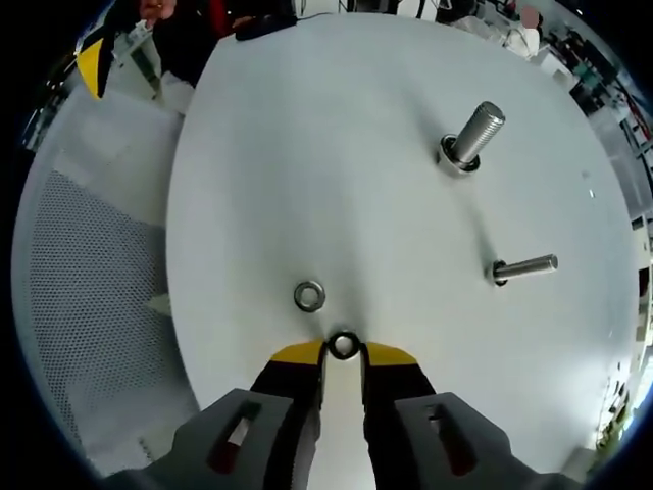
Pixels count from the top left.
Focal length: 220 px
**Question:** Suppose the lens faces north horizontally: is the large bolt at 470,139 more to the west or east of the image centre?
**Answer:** East

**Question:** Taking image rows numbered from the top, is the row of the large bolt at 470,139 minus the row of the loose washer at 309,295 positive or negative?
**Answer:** Negative

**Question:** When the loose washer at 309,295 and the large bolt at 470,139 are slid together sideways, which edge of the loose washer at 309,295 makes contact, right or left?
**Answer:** Right

